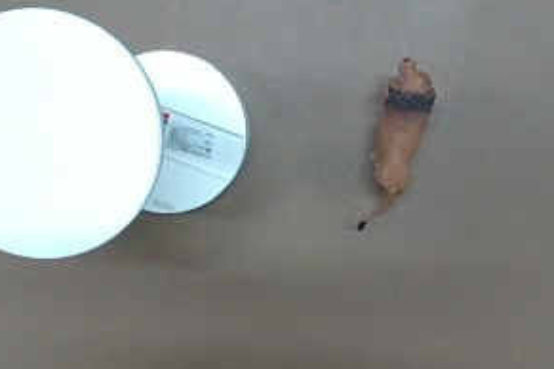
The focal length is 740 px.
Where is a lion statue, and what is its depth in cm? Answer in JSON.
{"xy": [402, 130], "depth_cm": 50.7}
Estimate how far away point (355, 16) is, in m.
0.548
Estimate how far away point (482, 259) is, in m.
0.569
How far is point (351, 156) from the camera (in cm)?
56.3
